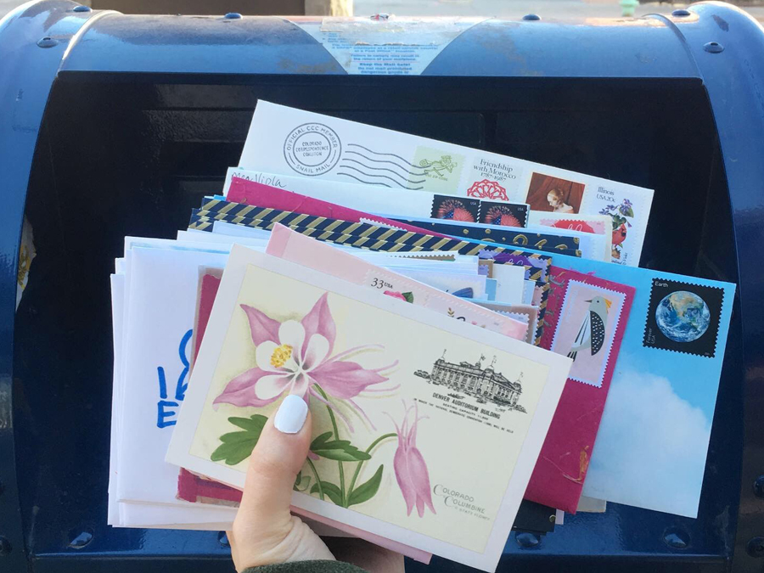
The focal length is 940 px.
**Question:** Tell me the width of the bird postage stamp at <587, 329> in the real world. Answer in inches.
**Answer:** The bird postage stamp at <587, 329>: about 1 in.

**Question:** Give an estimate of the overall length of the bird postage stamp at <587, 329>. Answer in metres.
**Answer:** Approximately 0.04 m.

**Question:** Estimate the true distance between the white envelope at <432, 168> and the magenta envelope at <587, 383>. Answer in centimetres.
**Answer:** Roughly 12 cm.

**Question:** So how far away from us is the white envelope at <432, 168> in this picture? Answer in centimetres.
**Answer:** Close to 42 cm.

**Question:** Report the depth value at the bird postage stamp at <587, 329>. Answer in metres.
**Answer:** I'd say 0.37 m.

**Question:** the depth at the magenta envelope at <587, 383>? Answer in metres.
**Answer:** About 0.38 m from the camera.

